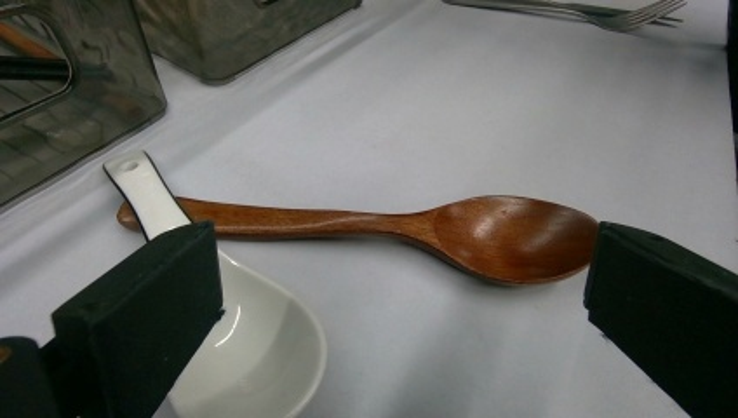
Give the depth of the wooden spoon at x=392, y=227 relative to the camera. roughly 14.7 cm
How far back from the lens is the spot at x=634, y=397? roughly 12.8 cm
Looking at this photo, is the spot at x=147, y=182 or the spot at x=719, y=256 farther from where the picture was taken? the spot at x=719, y=256
What is the distance between the camera and the spot at x=476, y=178? roughly 18.5 cm
Is the spot at x=359, y=87 more remote from the camera than the spot at x=117, y=107? yes
